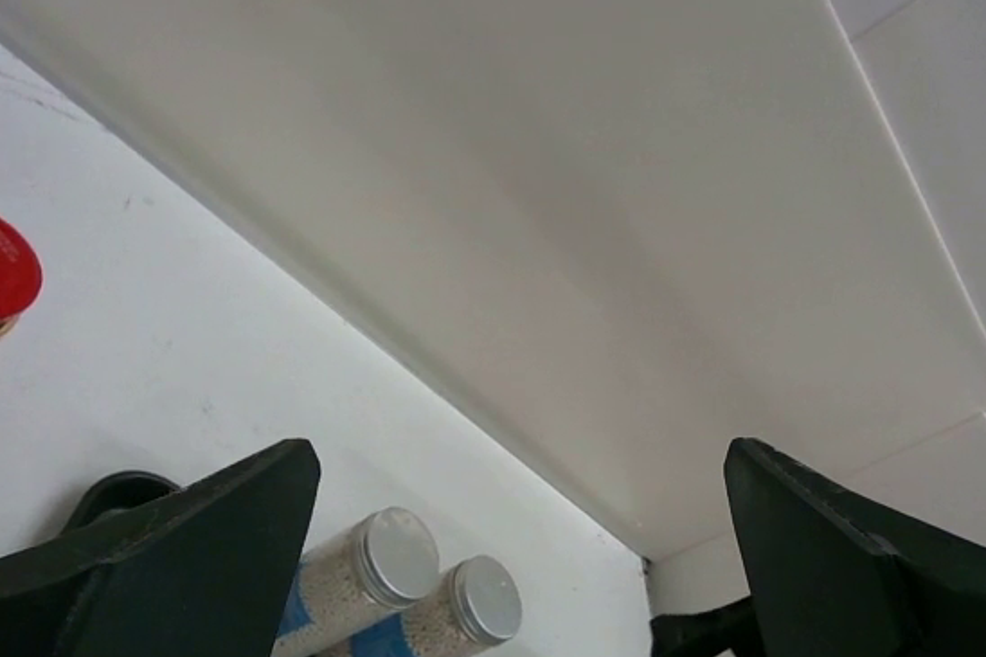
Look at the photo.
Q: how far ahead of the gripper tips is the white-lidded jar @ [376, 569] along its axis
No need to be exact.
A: about 3 inches
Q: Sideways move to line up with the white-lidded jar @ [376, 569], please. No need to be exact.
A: 3 inches left
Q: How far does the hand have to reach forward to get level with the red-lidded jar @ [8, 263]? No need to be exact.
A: about 6 inches
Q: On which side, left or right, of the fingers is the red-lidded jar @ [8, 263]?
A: left
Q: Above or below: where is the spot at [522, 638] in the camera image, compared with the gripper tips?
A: below
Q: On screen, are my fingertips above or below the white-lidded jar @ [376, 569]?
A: above
